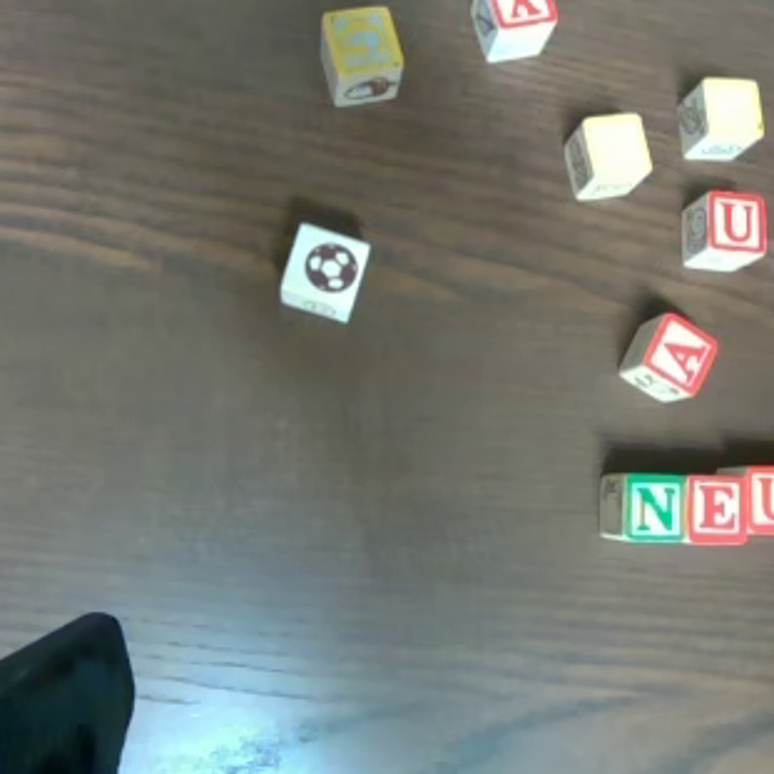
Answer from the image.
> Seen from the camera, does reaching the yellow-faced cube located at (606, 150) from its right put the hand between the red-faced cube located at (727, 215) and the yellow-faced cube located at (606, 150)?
Yes
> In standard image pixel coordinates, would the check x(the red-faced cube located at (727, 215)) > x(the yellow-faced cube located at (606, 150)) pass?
Yes
